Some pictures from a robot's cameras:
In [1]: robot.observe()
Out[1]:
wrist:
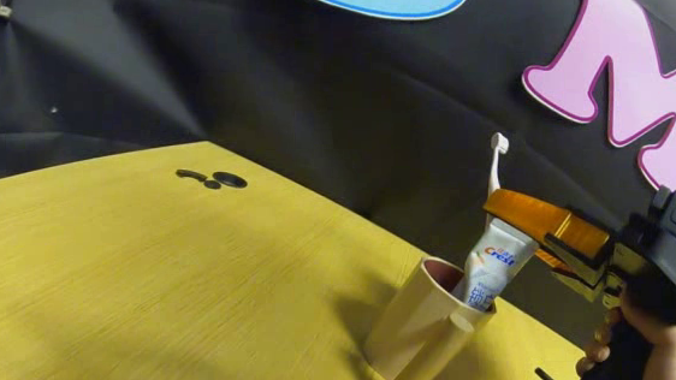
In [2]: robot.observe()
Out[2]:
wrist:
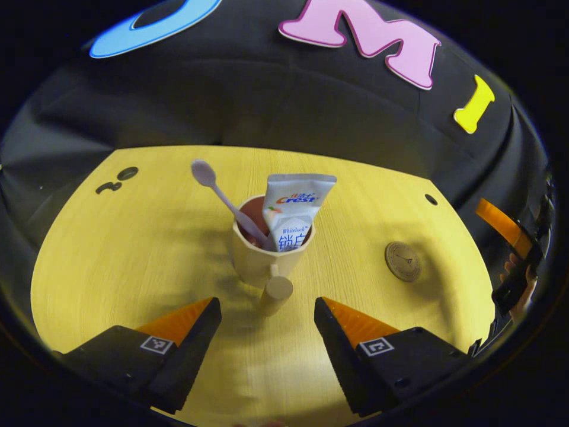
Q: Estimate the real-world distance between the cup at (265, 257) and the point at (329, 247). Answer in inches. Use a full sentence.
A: The real-world distance between the cup at (265, 257) and the point at (329, 247) is approximately 6.2 inches.
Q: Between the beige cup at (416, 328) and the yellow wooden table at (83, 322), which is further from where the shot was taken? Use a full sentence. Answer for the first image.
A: Looking at the yellow wooden table at (83, 322) and the beige cup at (416, 328), the one further back is the beige cup.
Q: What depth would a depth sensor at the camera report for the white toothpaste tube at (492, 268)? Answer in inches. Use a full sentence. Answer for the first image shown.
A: Looking through the camera, the white toothpaste tube at (492, 268) is about 10.5 inches away.
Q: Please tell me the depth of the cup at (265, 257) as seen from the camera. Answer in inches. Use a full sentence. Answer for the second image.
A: The cup at (265, 257) has a depth from the camera of 6.1 inches.
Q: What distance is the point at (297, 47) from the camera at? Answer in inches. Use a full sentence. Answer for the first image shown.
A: The estimated depth of the point at (297, 47) from the camera is 22.4 inches.
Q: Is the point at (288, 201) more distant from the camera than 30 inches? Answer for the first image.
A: no
